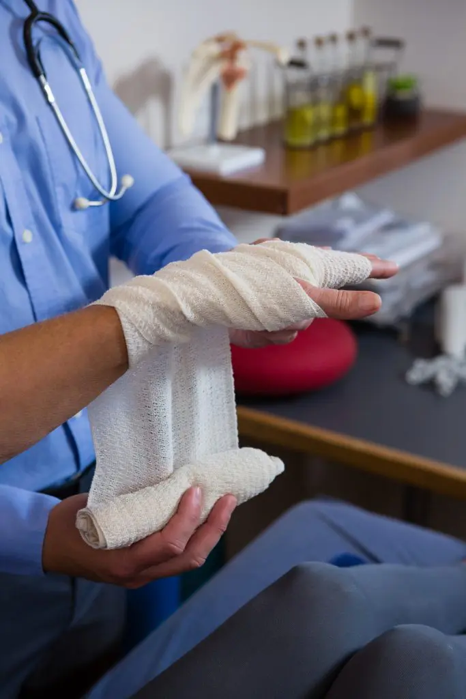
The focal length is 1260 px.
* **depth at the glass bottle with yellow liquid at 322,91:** 193 cm.
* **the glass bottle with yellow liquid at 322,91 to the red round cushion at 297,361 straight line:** 47 cm.
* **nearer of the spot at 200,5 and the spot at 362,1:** The spot at 200,5.
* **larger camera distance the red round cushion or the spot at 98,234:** The red round cushion.
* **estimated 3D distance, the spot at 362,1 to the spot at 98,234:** 113 cm.
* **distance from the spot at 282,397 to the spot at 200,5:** 59 cm.
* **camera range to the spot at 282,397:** 174 cm.
